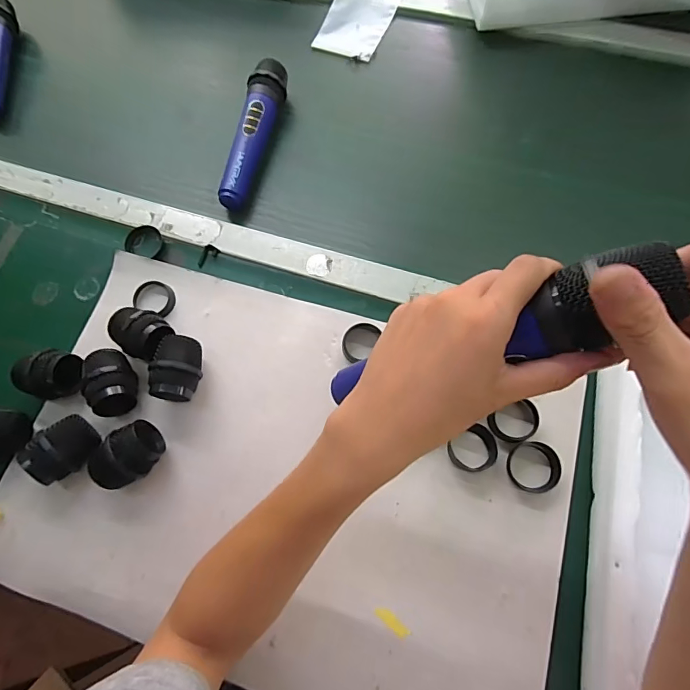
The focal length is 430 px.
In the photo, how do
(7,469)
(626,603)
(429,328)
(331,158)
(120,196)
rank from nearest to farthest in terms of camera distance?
(429,328) → (626,603) → (7,469) → (120,196) → (331,158)

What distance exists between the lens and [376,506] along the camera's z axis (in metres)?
0.393

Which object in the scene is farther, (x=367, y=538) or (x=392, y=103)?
(x=392, y=103)

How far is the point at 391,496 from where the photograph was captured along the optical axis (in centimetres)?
39.6

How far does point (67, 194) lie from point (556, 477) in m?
0.627

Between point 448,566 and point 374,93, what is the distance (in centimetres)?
59.1

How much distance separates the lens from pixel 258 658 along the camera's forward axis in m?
0.353

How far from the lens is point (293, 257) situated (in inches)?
19.14

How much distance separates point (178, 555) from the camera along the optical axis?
0.387m

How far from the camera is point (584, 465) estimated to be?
39.3 centimetres

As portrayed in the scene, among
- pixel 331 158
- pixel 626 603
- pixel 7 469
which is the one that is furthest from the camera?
pixel 331 158

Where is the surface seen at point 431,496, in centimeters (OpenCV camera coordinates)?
(7.8, 13.8, 39.3)

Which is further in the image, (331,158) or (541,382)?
(331,158)

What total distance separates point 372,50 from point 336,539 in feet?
2.044

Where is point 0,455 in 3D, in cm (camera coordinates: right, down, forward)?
(-33.2, 10.6, 41.0)

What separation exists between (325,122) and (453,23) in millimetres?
238

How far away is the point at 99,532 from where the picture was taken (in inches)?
15.63

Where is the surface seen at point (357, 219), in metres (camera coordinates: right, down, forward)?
(0.018, -0.173, 0.601)

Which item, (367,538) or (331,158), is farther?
(331,158)

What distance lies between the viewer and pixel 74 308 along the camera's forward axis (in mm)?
475

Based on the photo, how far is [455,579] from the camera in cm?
36.9

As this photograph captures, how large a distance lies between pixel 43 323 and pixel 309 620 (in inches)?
16.23

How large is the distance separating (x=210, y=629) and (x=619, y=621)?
293 mm
